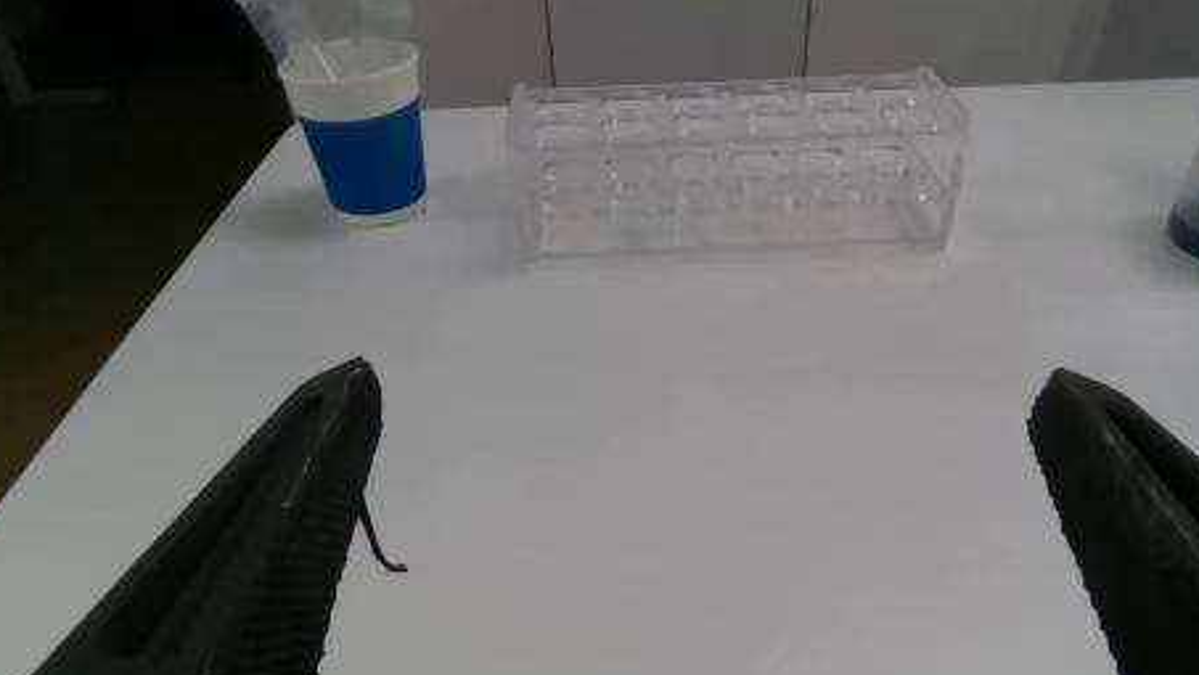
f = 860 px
The object referred to as the blue paper cup at (361, 112) is roughly 0.106 m long.
The blue paper cup at (361, 112) has a depth from the camera of 0.470 m.
The breadth of the blue paper cup at (361, 112) is about 0.066 m.
